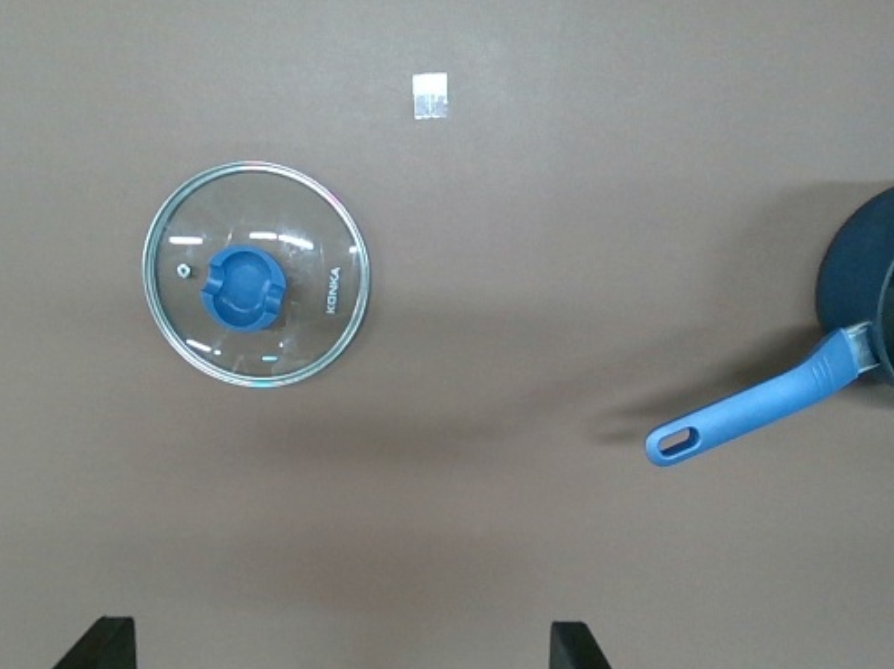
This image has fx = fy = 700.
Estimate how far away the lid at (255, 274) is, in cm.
52.6
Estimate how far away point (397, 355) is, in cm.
55.3
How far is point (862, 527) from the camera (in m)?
0.59
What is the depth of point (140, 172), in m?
0.52
